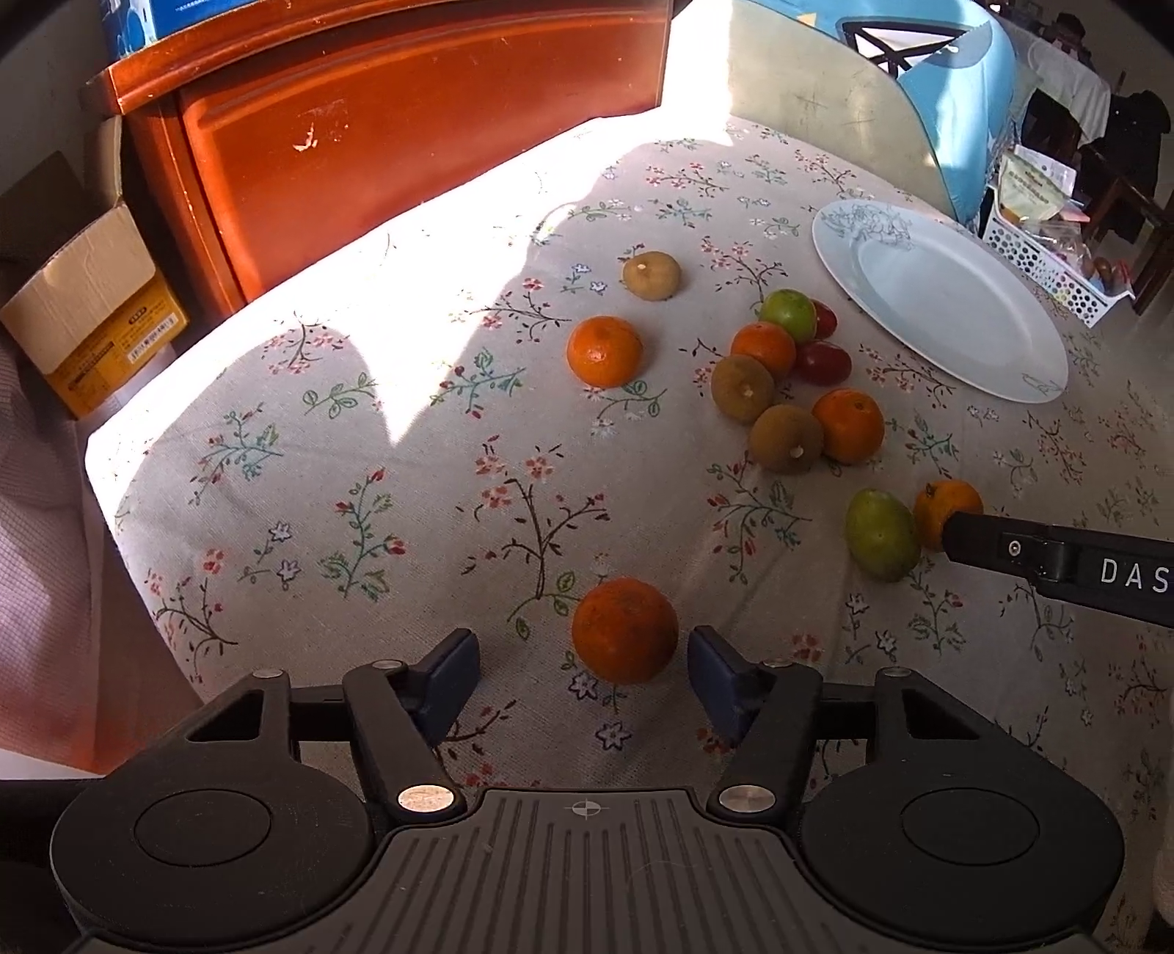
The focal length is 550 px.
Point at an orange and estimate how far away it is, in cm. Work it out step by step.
Position in the image: (625, 627)
Opposite edges: (587, 593), (662, 669)
Span in pixels = sqrt((662 - 587)**2 + (669 - 593)**2) = 107 px
True span ~ 3.1 cm
Distance from the camera = focal length * true span / span in pixels = 550 * 3.1 / 107 = 15.9 cm
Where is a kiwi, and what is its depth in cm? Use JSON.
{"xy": [784, 435], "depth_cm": 19.6}
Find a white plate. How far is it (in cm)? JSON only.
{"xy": [931, 286], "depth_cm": 29.6}
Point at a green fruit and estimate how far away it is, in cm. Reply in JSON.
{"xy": [878, 525], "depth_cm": 17.5}
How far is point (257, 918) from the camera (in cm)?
3.5
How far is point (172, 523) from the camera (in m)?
0.178
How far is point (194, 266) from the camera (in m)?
0.263
